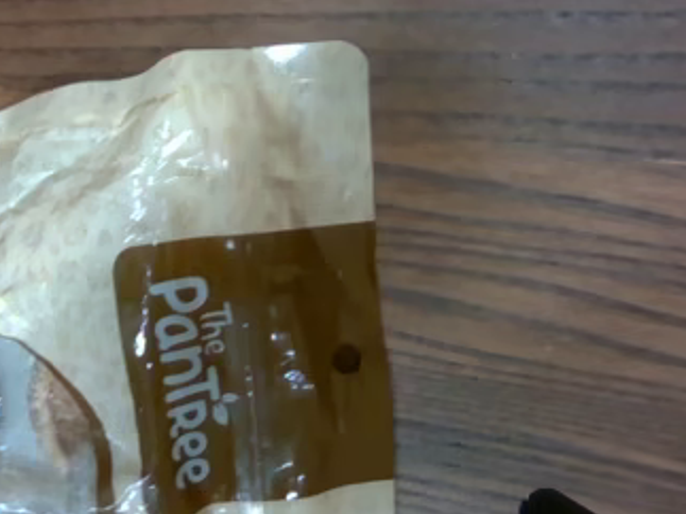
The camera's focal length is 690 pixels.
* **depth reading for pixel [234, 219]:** 16 centimetres.
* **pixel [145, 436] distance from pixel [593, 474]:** 11 centimetres.
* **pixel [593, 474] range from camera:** 18 centimetres.
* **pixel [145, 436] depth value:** 16 centimetres.
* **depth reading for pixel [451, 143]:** 17 centimetres.
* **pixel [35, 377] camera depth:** 17 centimetres.
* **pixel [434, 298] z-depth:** 18 centimetres.
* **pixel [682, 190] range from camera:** 17 centimetres.
